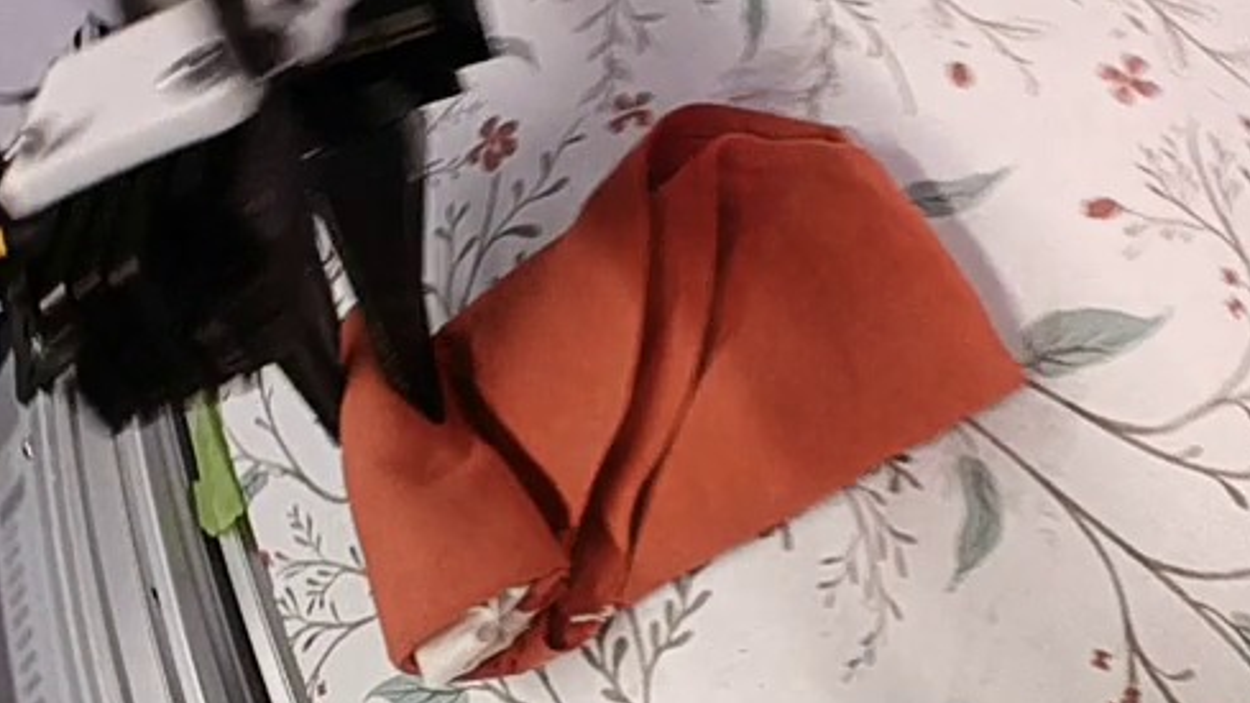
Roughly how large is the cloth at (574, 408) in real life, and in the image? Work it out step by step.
Physical size ≈ 14.0 cm
Opposite edges: (361, 533), (915, 210)
Size in pixels = √((915 - 361)² + (533 - 210)²) = 641 px
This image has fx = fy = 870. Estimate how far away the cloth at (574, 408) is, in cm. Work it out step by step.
Distance from the camera = focal length × physical size / size in pixels = 870 × 14.0 / 641 = 19.0 cm
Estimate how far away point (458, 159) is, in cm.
26.3
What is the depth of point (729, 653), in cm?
17.6
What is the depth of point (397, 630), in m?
0.179
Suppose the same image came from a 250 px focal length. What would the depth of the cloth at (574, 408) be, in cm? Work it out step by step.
Distance from the camera = focal length × physical size / size in pixels = 250 × 14.0 / 641 = 5.5 cm
